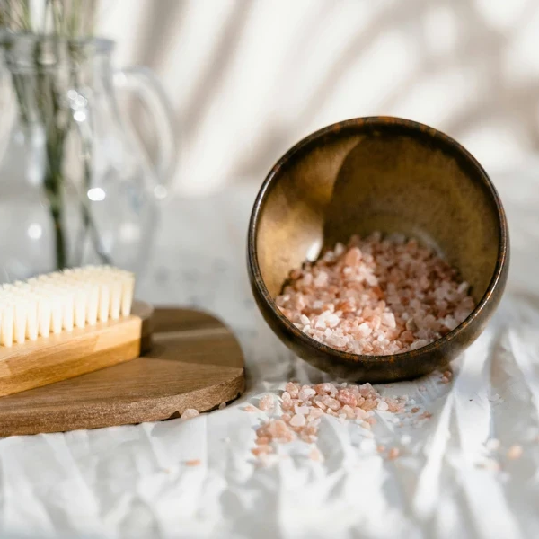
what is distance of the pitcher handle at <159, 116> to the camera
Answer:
653 mm
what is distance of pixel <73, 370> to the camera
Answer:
497 mm
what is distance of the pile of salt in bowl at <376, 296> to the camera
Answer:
531 mm
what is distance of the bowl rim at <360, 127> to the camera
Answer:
522 mm
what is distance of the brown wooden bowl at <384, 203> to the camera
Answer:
560 mm
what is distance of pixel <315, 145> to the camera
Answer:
525 mm
